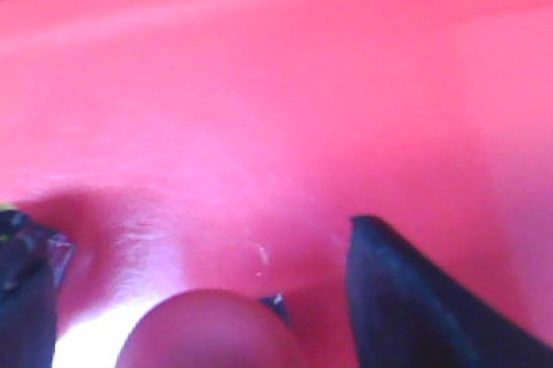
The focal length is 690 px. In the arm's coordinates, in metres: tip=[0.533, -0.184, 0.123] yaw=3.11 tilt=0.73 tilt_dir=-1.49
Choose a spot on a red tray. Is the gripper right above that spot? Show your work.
Red tray: at (430, 65)
Where the gripper would land: (220, 288)
Gap right in the picture ≈ 0.063 m
Gap up in the picture ≈ 0.072 m
Picture right, in the arm's axes = (cos(yaw), sin(yaw)) = (cos(3.11), sin(3.11)) = (-1.000, 0.032)
Picture up, in the arm's axes = (-sin(yaw), cos(yaw)) = (-0.032, -1.000)
Move = gap right × picture right + gap up × picture up = 0.063 × (-1.000, 0.032) + 0.072 × (-0.032, -1.000) = (-0.065, -0.070) m
Goal = tip + move = (0.533, -0.184) + (-0.065, -0.070) = (0.468, -0.254) m
Length of the move = √((-0.065)² + (-0.070)²) = 0.096 m
Lined up (within 0.02 m)? 0.096 ≥ 0.02, so no
